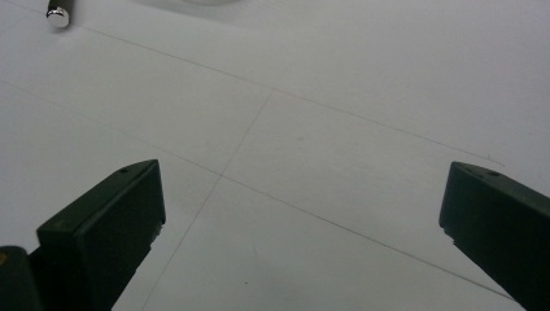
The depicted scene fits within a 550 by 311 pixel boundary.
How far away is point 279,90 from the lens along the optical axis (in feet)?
0.820

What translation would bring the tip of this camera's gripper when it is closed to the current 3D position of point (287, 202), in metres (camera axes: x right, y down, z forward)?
(0.000, 0.027, 0.088)

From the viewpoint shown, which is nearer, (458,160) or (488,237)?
(488,237)

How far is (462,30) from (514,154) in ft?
0.466

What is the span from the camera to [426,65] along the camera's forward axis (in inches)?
10.19

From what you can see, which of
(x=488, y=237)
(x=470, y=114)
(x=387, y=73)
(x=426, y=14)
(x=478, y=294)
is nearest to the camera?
(x=488, y=237)

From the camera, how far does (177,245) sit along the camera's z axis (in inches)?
7.41

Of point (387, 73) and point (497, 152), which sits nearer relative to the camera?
point (497, 152)

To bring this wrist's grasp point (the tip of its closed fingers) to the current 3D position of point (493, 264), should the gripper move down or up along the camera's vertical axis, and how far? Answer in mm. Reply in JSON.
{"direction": "down", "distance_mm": 22}

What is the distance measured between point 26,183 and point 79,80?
4.11 inches

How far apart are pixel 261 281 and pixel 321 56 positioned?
204 mm

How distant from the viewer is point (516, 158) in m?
0.211

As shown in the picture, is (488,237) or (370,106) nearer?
(488,237)

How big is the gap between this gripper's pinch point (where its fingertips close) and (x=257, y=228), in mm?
93

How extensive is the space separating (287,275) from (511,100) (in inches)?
9.29

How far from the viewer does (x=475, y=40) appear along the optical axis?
0.893 ft

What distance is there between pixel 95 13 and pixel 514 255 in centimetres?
40.1

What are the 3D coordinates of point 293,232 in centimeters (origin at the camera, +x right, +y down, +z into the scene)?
(1.3, 5.2, 19.0)

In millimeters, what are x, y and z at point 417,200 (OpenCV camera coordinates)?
(101, 32, 198)

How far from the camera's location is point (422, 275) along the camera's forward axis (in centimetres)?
17.5

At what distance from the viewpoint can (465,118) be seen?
0.230 metres

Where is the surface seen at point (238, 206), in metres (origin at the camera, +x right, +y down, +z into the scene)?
(-0.026, 0.037, 0.200)

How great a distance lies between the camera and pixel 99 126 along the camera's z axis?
23.8 cm

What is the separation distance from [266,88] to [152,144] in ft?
0.352

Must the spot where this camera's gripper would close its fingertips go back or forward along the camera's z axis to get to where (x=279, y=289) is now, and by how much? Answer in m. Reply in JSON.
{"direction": "forward", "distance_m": 0.061}

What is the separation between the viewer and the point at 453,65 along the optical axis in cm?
25.8

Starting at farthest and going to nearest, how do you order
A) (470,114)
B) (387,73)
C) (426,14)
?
(426,14)
(387,73)
(470,114)
